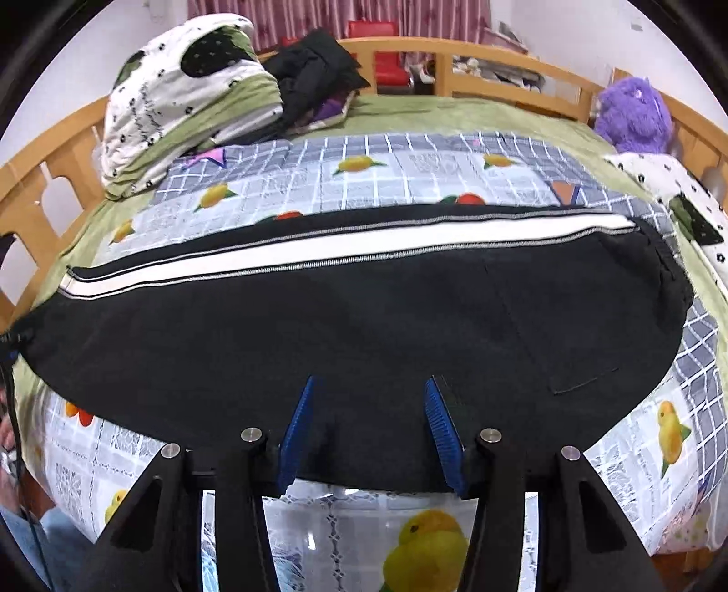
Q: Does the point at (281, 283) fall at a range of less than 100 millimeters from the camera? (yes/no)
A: no
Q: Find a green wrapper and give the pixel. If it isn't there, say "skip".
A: skip
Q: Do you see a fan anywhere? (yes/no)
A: no
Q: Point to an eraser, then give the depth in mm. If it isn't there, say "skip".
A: skip
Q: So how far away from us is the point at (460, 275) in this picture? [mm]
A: roughly 242 millimeters
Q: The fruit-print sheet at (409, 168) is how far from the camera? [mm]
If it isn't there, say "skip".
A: roughly 389 millimeters
